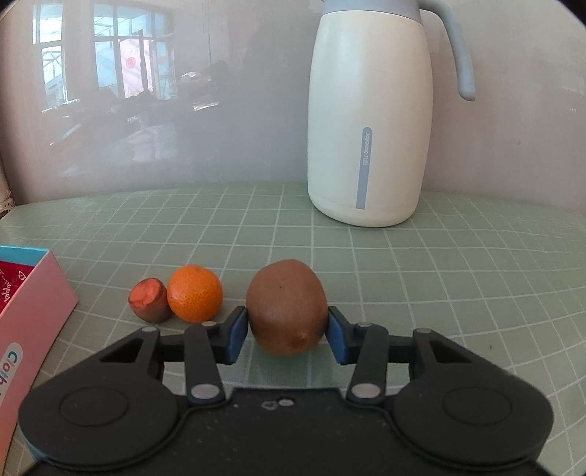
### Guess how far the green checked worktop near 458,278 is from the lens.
204 mm.

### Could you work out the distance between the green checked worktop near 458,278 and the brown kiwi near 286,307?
174 mm.

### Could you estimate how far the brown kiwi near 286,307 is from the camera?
117 mm.

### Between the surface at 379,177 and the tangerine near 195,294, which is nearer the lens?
The tangerine near 195,294.

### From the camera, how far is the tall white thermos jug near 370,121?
207 mm.

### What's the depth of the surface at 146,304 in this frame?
163 mm.

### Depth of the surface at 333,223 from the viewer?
278 mm.

